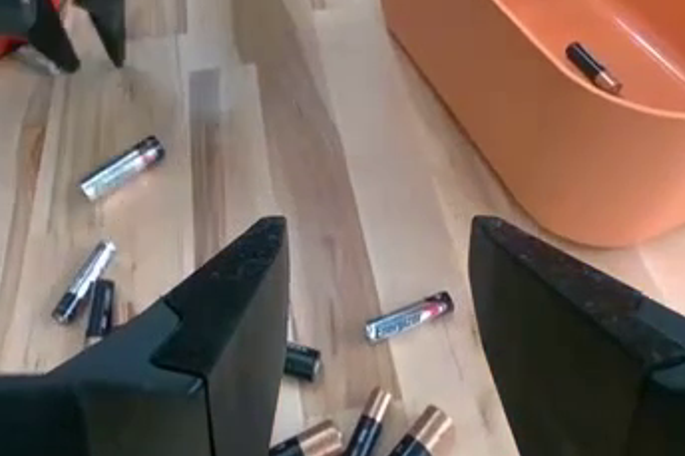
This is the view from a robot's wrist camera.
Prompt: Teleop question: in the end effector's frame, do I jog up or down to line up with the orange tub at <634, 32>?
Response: down

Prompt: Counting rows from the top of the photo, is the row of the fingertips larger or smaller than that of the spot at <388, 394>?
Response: smaller

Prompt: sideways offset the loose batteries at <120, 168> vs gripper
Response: left by 127 mm

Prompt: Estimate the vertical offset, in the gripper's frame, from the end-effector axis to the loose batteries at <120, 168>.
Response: down by 89 mm

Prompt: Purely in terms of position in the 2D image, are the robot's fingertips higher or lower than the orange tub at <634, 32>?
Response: lower

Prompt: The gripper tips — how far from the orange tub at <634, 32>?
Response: 369 mm

